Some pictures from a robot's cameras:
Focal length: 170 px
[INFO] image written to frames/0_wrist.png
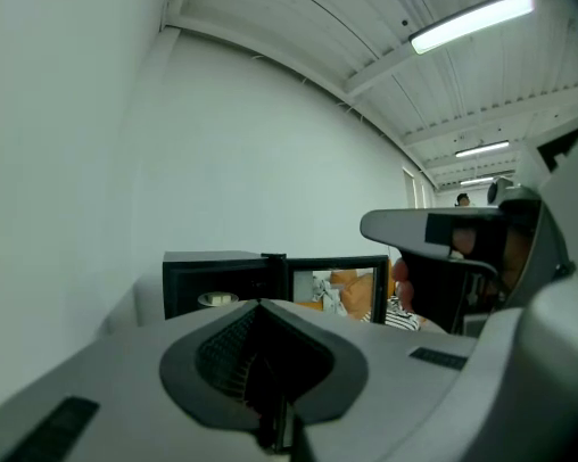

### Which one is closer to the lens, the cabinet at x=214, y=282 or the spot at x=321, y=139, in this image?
The cabinet at x=214, y=282.

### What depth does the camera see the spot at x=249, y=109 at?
1110 mm.

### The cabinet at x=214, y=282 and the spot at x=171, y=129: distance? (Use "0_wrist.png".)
929 mm.

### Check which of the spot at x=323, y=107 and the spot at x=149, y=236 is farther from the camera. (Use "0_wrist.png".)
The spot at x=323, y=107.

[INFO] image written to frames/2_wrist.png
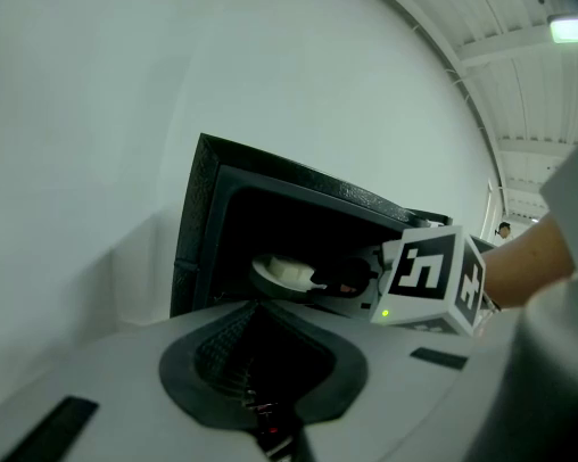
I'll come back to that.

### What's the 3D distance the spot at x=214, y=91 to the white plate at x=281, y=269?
643 mm.

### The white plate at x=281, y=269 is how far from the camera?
304 mm.

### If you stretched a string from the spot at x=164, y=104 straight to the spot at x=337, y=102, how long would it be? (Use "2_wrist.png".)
723 mm.

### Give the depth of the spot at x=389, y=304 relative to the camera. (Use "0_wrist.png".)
1486 mm.

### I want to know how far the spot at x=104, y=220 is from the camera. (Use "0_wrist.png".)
557 mm.

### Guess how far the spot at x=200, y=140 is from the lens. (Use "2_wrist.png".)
111 mm.

